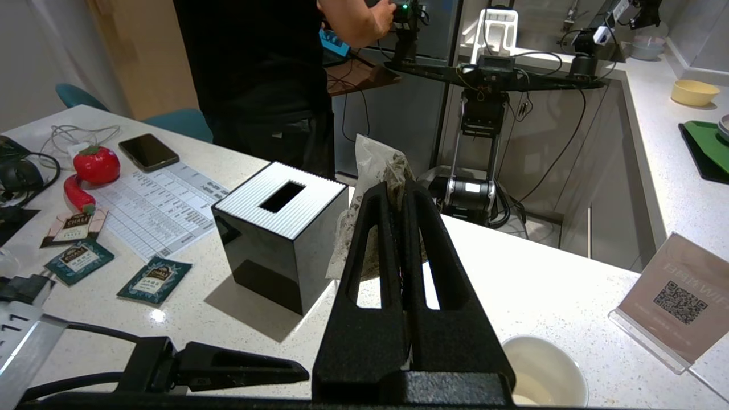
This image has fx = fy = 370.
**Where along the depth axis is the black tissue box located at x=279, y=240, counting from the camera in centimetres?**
44.1

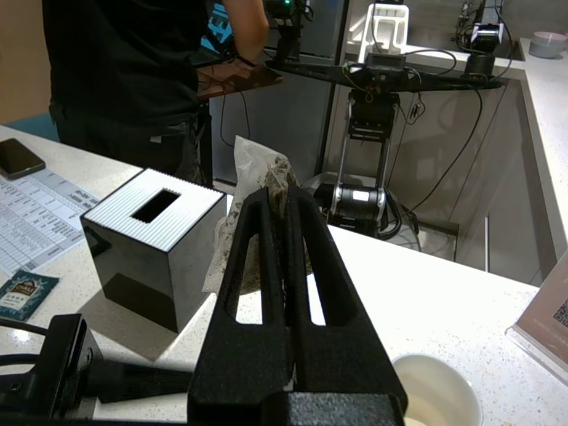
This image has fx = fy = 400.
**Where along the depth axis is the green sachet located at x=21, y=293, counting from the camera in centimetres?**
53.7

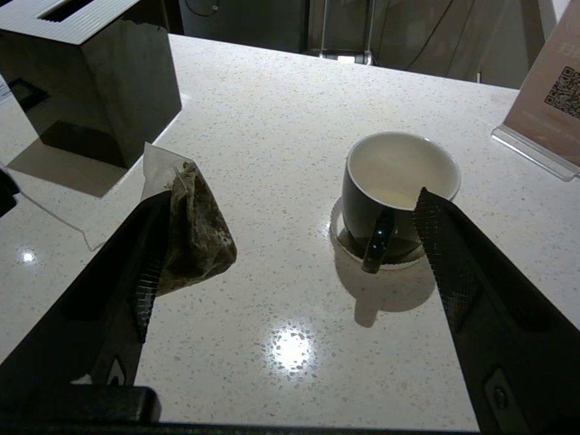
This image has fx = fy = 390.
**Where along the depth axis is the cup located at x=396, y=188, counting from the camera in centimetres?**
35.3

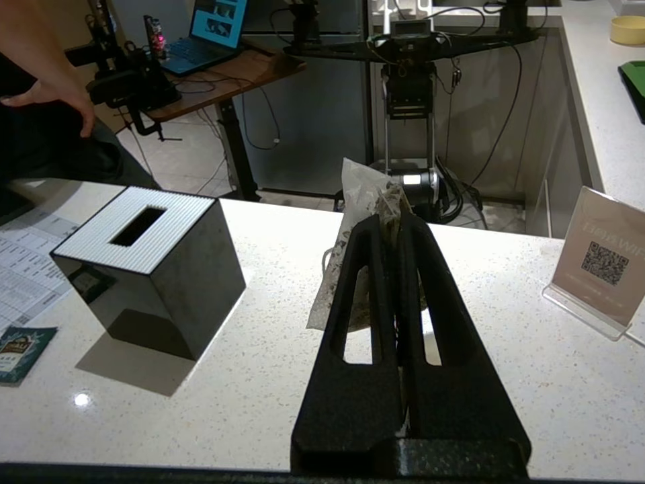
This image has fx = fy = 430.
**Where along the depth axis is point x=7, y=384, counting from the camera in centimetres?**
54.5

